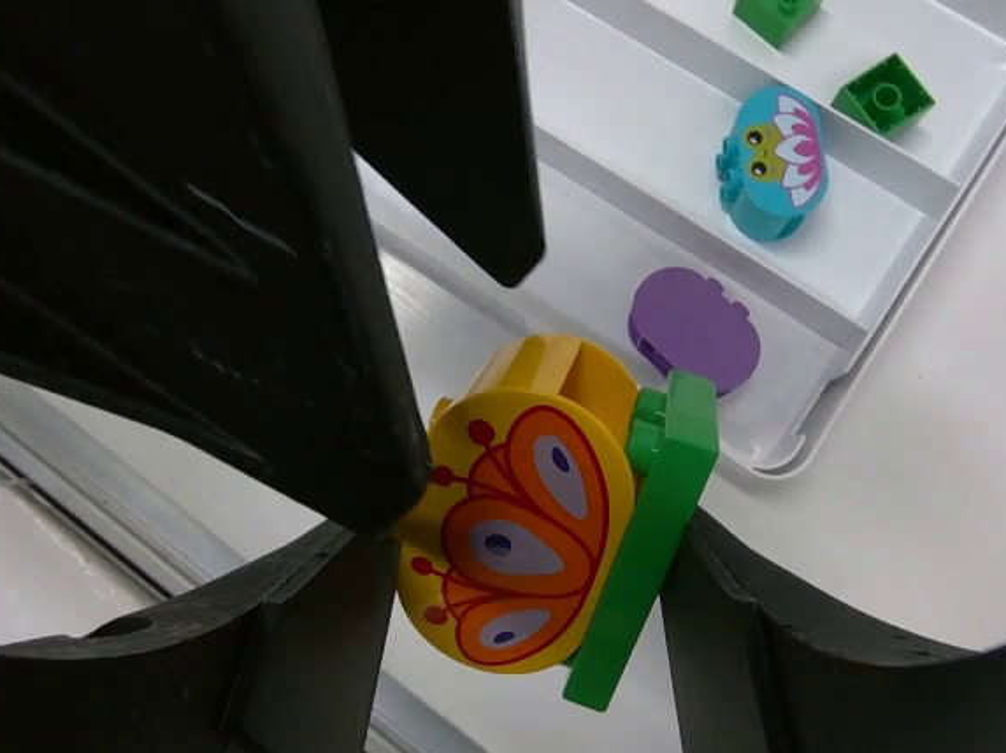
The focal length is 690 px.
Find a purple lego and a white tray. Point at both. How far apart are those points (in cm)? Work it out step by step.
Purple lego: pixel (685, 325), depth ≈ 30.5 cm
White tray: pixel (641, 83), depth ≈ 35.2 cm
Difference in the image plane ≈ 13.1 cm
Depth difference = 35.2 − 30.5 = 4.7 cm
Straight-line distance = √(difference in the image plane² + depth difference²) = √(13.1² + 4.7²) = 13.9 cm
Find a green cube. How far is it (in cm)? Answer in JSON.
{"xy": [887, 100], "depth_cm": 33.0}
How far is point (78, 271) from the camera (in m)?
0.071
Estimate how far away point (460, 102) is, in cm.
14.1
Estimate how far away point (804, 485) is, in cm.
33.1
